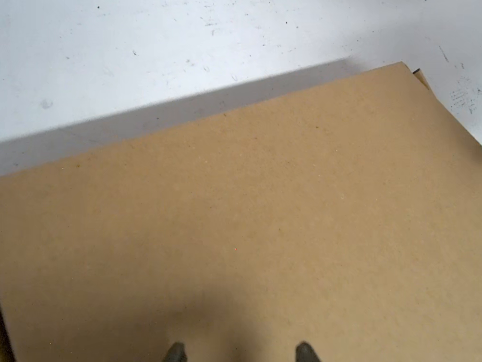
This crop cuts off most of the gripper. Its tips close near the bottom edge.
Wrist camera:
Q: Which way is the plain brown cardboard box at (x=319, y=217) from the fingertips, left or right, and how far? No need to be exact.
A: 4 cm right
